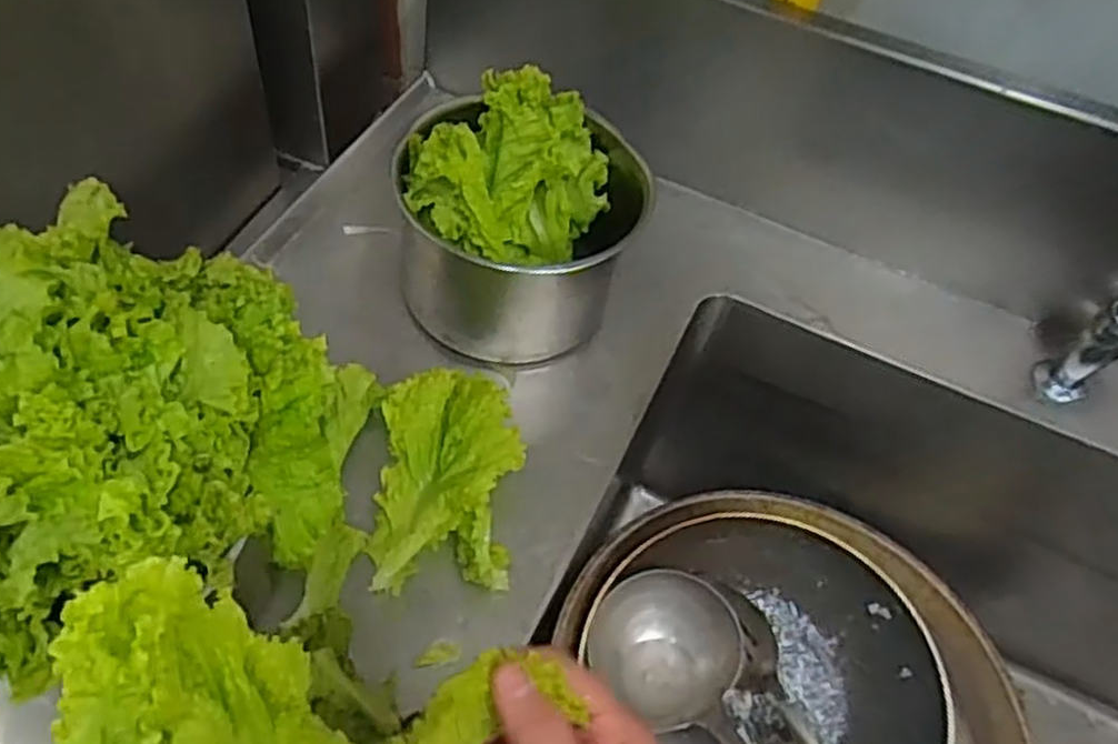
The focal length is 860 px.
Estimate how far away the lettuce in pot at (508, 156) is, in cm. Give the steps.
Opposite edges: (403, 167), (610, 167)
Real size ≈ 14.7 cm
Apparent size = 610 - 403 = 207 px
Depth = focal length × real size / apparent size = 860 × 14.7 / 207 = 61.1 cm
